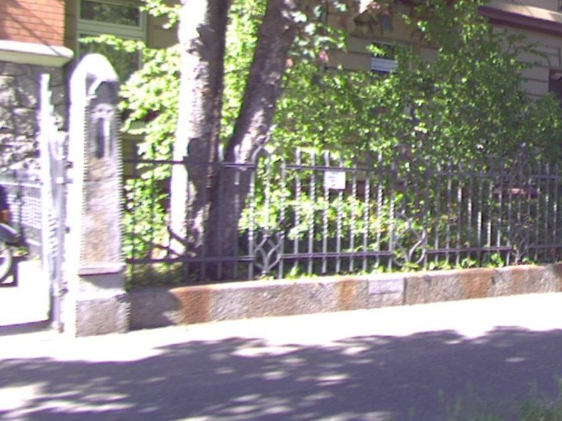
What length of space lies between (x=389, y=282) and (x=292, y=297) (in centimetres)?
102

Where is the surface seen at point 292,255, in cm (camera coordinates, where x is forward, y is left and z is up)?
(729, -12, -38)

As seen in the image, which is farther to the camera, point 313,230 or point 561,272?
point 561,272

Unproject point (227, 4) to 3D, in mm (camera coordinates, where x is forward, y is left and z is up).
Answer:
(7706, 467, 1822)

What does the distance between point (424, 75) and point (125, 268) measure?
6751 mm

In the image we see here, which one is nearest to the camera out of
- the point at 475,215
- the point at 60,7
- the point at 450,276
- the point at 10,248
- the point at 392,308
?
the point at 392,308

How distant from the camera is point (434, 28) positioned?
36.3ft

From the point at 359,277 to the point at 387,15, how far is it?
2.25 m

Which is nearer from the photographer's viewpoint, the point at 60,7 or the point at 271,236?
the point at 271,236

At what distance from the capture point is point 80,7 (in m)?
13.0

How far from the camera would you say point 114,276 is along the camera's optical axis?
6306mm

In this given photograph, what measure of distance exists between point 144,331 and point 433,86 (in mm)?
7004

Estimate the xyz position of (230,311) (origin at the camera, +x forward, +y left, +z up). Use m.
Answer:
(6.77, 0.38, -0.78)

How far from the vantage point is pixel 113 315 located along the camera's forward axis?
630cm

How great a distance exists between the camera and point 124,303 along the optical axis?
20.7ft

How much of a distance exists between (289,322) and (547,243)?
11.3ft

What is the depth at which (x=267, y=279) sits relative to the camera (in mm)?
6944

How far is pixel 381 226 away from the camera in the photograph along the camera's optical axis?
8.17 metres

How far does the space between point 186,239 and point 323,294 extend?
49.1 inches

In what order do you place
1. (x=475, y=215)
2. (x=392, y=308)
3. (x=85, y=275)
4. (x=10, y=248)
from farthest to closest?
(x=475, y=215) > (x=10, y=248) > (x=392, y=308) > (x=85, y=275)

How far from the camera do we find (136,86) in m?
9.70

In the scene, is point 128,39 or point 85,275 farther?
point 128,39

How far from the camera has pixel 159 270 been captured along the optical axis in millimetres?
6850
